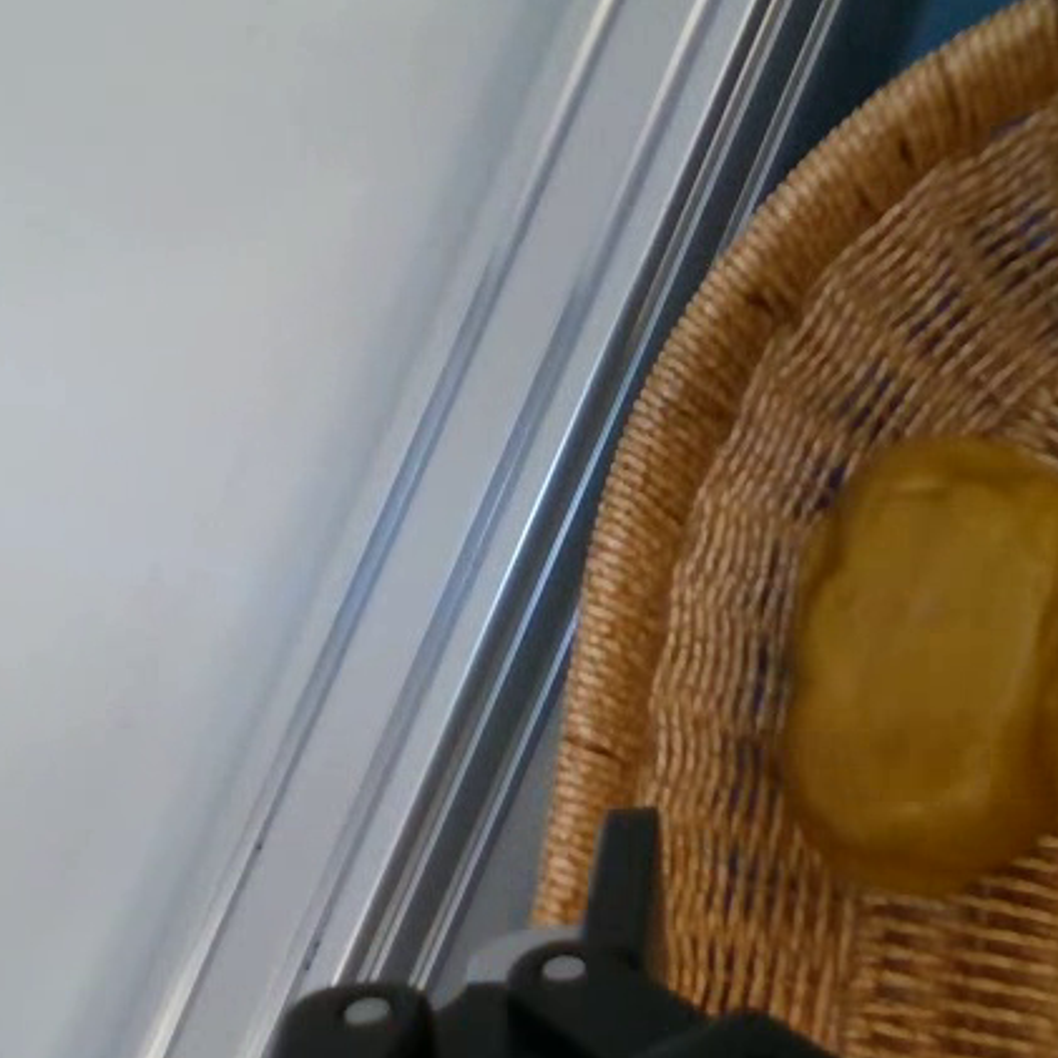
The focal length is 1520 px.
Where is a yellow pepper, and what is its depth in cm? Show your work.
Pixel: (941, 714)
Opposite edges: (938, 441), (938, 890)
Span in pixels = 890 - 441 = 449 px
Physical span ≈ 9.1 cm
Depth = focal length · physical span / span in pixels = 1520 · 9.1 / 449 = 30.8 cm
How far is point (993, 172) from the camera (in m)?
0.322
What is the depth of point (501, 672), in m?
0.427
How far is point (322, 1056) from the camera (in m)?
0.115
